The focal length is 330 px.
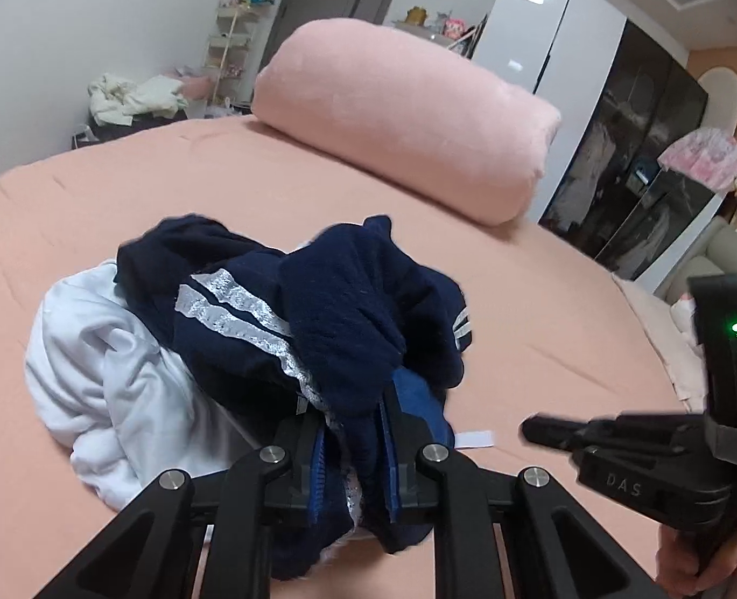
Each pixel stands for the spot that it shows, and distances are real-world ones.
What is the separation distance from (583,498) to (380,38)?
0.88 metres

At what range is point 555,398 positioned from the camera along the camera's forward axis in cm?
34.4

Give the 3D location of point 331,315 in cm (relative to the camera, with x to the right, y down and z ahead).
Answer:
(-1.1, 0.5, 10.0)

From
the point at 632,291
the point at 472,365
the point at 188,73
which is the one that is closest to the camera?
the point at 472,365

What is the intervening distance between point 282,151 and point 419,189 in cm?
31.6

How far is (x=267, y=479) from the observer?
7.3 centimetres

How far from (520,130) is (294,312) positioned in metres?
0.70

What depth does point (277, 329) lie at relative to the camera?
0.348ft

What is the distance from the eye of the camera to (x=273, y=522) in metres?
0.07

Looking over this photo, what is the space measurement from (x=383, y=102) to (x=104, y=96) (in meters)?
1.30

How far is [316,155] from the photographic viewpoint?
2.332ft

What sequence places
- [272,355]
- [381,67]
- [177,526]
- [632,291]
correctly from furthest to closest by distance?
[632,291], [381,67], [272,355], [177,526]

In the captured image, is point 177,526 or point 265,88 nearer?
point 177,526

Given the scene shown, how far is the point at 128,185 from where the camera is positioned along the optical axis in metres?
0.38

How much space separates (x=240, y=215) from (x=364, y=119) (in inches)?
15.26

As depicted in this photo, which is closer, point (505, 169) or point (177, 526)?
point (177, 526)

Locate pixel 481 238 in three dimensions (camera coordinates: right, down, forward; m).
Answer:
(0.237, -0.127, 0.661)

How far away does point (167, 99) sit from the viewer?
111.2 centimetres

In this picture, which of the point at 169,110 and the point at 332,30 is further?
the point at 169,110

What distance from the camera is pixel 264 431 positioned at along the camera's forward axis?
0.12 meters

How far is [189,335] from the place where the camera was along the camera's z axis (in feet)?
0.36

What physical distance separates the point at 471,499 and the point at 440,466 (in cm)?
1.3

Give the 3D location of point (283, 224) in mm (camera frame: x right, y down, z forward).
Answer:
(-112, -101, 426)
